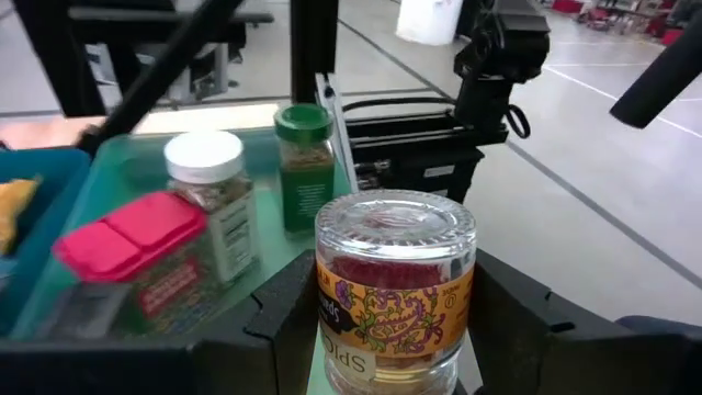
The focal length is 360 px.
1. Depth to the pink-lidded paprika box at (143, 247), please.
roughly 19 centimeters
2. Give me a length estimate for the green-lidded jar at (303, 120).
roughly 10 centimeters
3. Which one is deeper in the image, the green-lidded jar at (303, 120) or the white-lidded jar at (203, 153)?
the green-lidded jar
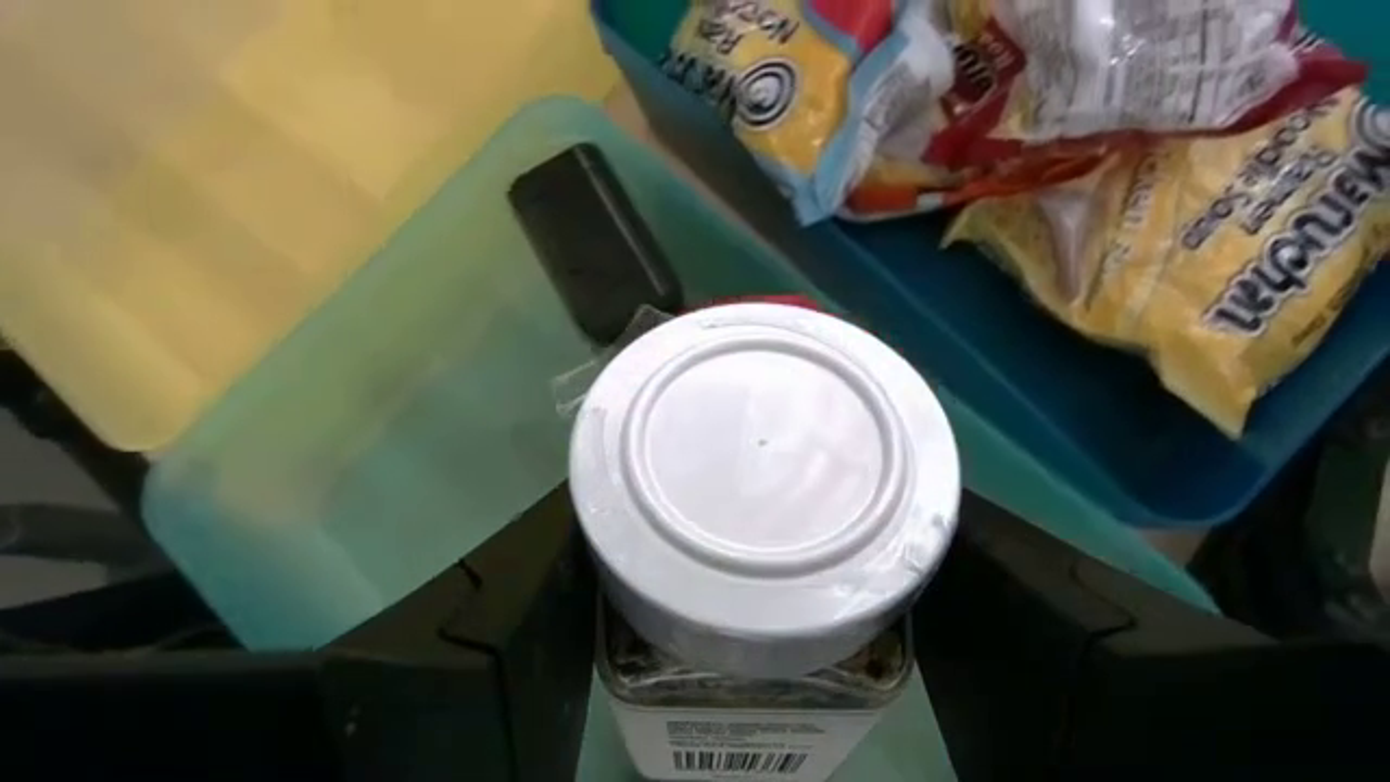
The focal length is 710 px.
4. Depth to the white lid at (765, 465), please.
roughly 8 centimeters
